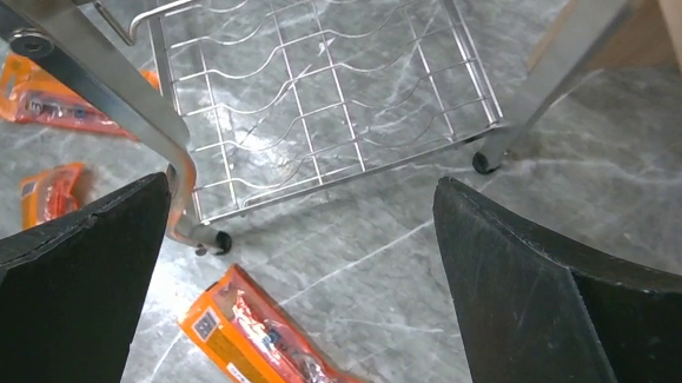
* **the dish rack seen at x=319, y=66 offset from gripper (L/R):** 0.01 meters to the right.
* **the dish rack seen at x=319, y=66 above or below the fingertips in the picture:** Above.
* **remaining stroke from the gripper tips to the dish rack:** 0.28 meters.
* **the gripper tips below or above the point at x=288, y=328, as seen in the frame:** Above.
